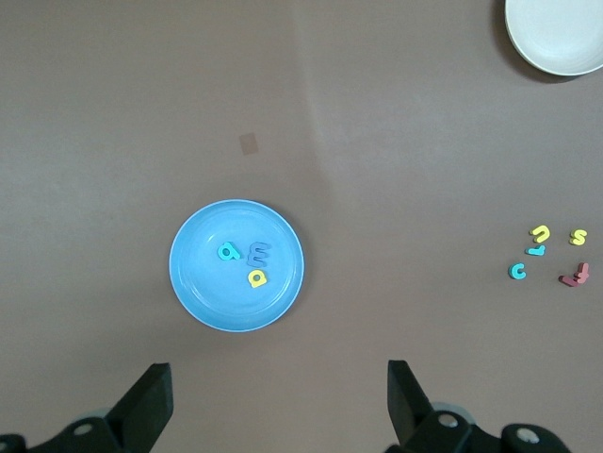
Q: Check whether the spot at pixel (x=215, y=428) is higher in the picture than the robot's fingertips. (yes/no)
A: No.
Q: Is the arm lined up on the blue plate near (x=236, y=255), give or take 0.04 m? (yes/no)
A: No.
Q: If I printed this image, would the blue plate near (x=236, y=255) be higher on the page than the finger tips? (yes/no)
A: Yes.
